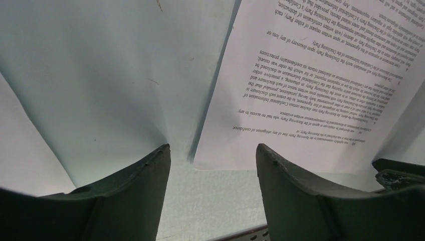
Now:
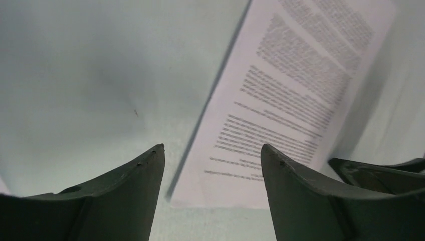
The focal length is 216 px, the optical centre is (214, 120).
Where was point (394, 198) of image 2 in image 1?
on the gripper
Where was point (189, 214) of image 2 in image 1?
[218, 176]
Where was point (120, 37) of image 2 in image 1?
out of view
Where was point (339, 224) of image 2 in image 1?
on the gripper
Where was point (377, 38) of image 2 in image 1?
out of view
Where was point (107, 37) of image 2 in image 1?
out of view
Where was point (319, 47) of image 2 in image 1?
out of view
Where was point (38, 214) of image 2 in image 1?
on the gripper
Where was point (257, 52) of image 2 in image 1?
out of view
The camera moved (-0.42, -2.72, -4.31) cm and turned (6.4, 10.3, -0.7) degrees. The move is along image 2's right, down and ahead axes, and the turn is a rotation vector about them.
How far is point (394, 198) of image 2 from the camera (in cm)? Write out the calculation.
Same point in image 1: it moves with the camera, so can't triangulate
Depth ≈ 4.2 cm
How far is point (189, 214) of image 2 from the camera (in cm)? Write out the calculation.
Same point in image 1: (218, 176)
Lens distortion: small
With the camera's turn undone = (218, 176) rotated by (-6.4, -10.3, 0.7) degrees = (177, 203)
Disparity in x = 177 - 189 = -12 px
Pixels from centre = 177 - 214 = -37 px
Depth = (focal length × move right - pixels from centre × move ahead) / disparity = (216 × (-0.42) - (-37) × (-4.31)) / (-12) = (-90.72 - 159.47) / (-12) = -250.19 / (-12) = 20.8 cm
